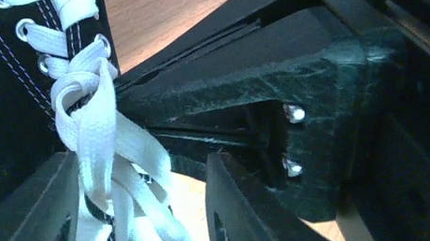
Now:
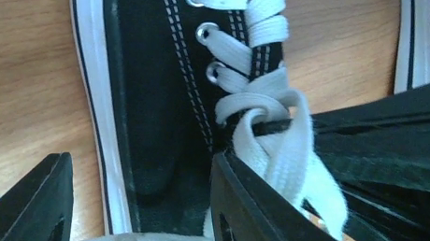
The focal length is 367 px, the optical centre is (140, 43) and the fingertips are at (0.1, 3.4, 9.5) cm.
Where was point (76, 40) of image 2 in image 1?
out of view
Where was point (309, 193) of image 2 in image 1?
[118, 147]
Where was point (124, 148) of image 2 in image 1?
out of view
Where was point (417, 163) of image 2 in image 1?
[188, 88]
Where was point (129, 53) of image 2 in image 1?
out of view
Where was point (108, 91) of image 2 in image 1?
out of view
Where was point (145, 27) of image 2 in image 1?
out of view
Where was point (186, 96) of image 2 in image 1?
[27, 95]
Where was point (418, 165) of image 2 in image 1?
[189, 90]
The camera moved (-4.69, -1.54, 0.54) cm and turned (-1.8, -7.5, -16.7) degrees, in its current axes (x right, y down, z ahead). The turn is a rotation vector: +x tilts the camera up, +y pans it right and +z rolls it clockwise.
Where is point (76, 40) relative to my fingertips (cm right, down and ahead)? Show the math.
Match in image 1: out of view, so can't triangulate
Estimated depth ~ 13.7 cm
Right of the camera = (x - centre x) * depth / focal length = (76 - 140) * 13.7 / 367 = -2.4 cm
Down from the camera = (y - centre y) * depth / focal length = (40 - 43) * 13.7 / 367 = -0.1 cm
Offset = (right, down, depth) - fingertips = (-2.4, -0.1, 13.7) - (0.1, 3.4, 9.5) = (-2.5, -3.5, 4.2) cm
Between the fingers? no
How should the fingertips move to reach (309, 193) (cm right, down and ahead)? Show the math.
Match in image 1: (118, 147)
Lens distortion: small
With the camera's turn undone = (118, 147) rotated by (1.8, 7.5, 16.7) degrees = (138, 131)
Parallax in x = 138 - 309 = -171 px
Pixels from centre = 138 - 140 = -2 px
Depth = (focal length * move right - pixels from centre * move ahead) / parallax = (367 * (-4.69) - (-2) * 0.54) / (-171) = (-1721.23 - (-1.08)) / (-171) = -1720.15 / (-171) = 10.1 cm
Right of the camera = (x - centre x) * depth / focal length = (309 - 140) * 10.1 / 367 = 4.7 cm
Down from the camera = (y - centre y) * depth / focal length = (193 - 43) * 10.1 / 367 = 4.1 cm
Offset = (right, down, depth) - fingertips = (4.7, 4.1, 10.1) - (0.1, 3.4, 9.5) = (4.6, 0.7, 0.6) cm
Between the fingers? maybe
